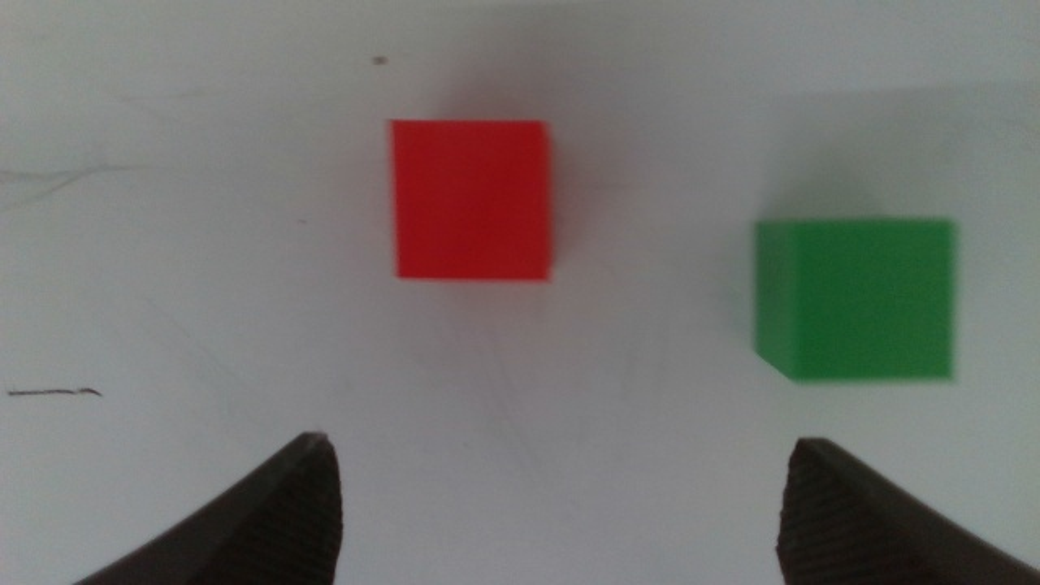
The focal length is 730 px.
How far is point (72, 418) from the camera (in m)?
0.296
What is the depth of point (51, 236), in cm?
28.8
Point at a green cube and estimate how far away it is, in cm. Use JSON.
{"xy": [855, 296], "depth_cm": 22.7}
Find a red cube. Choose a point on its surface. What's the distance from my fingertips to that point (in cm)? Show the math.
Where the fingertips would meet: pixel (560, 487), depth ≈ 11.9 cm
Red cube: pixel (472, 199), depth ≈ 22.6 cm
Forward = object depth - fingertip depth = 22.6 - 11.9 = 10.7 cm
Right of the fingertips ≈ -2.1 cm
Down from the fingertips ≈ -6.0 cm
Distance = √(forward² + right² + down²) = √(10.7² + (-2.1)² + (-6.0)²) = 12.4 cm
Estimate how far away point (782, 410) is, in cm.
28.3
